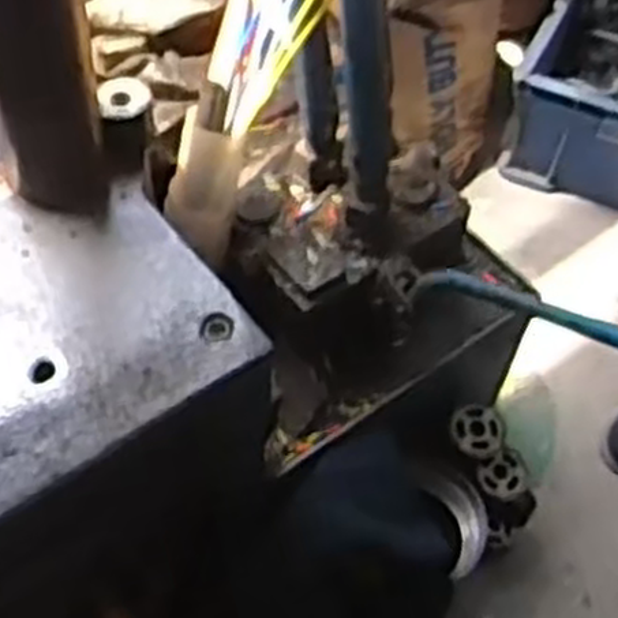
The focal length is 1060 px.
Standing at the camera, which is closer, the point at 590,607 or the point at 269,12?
the point at 269,12

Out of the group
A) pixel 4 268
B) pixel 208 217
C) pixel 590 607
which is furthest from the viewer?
pixel 590 607

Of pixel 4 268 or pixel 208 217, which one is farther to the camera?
pixel 208 217

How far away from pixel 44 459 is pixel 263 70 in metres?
0.29

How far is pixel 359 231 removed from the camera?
2.491ft

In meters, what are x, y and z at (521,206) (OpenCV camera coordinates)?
(0.240, -0.113, 1.246)

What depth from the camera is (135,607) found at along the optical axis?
32.59 inches

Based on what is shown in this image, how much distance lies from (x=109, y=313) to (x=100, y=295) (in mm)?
15

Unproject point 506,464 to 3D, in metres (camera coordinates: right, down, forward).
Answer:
(0.167, 0.133, 0.901)

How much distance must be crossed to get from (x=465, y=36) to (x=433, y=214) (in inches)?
16.61

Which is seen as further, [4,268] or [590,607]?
[590,607]

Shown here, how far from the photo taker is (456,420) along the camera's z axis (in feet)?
2.94

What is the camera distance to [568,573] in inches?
39.37

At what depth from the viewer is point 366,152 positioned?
0.71m

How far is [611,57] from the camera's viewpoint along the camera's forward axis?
1.28 m

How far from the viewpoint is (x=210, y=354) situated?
23.91 inches

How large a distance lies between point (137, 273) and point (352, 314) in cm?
22.5

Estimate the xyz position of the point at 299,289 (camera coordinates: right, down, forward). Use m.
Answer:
(-0.007, -0.012, 0.745)

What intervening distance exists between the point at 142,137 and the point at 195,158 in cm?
4.4

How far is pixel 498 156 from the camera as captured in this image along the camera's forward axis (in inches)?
50.57

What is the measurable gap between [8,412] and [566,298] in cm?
75.8

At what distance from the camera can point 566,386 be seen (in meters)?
1.10

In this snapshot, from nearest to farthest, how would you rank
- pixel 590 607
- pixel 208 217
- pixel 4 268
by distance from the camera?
1. pixel 4 268
2. pixel 208 217
3. pixel 590 607
